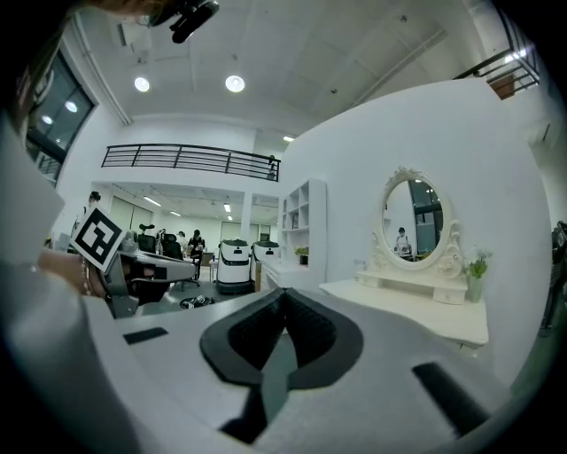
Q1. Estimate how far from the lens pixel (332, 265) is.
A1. ~57.5 in

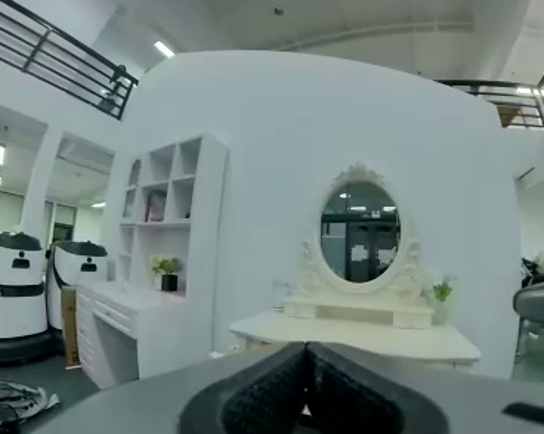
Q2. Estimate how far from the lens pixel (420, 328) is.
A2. ~30.9 in

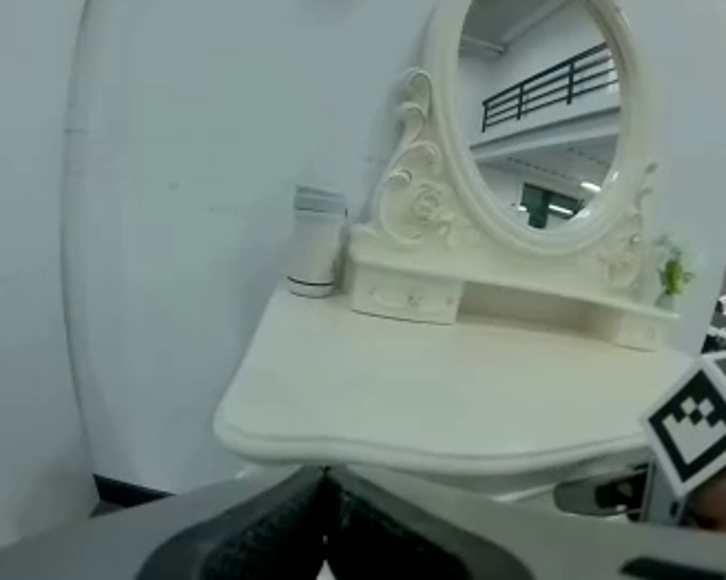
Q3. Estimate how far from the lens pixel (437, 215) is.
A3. ~23.9 in

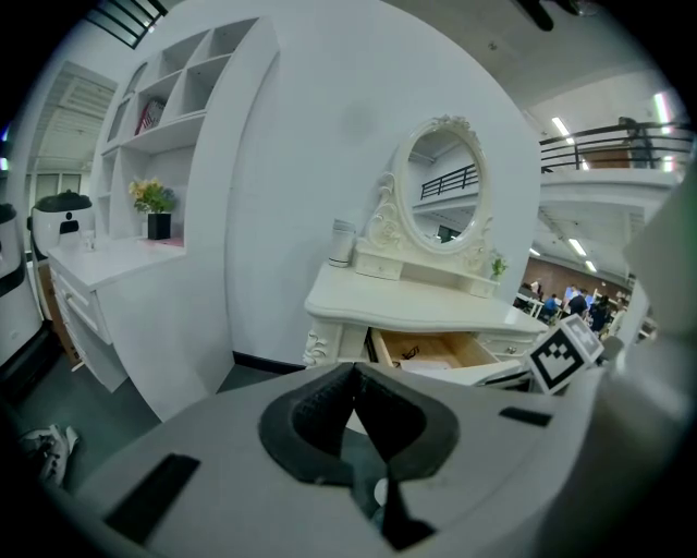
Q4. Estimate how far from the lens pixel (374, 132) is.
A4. ~22.7 in

